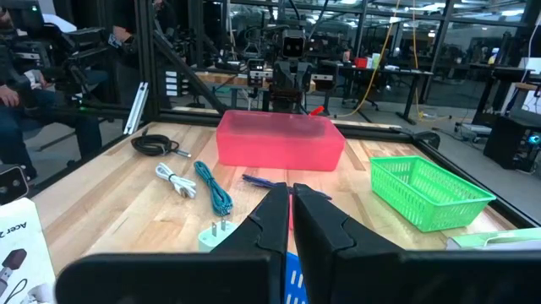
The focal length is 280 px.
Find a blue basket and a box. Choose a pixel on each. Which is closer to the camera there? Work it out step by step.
Blue basket: pixel (296, 291), depth ≈ 24.2 cm
Box: pixel (279, 140), depth ≈ 52.5 cm
Comparison: 24.2 < 52.5
Closer: blue basket
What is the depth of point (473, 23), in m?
3.85
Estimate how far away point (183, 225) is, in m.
0.37
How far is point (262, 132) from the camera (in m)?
0.67
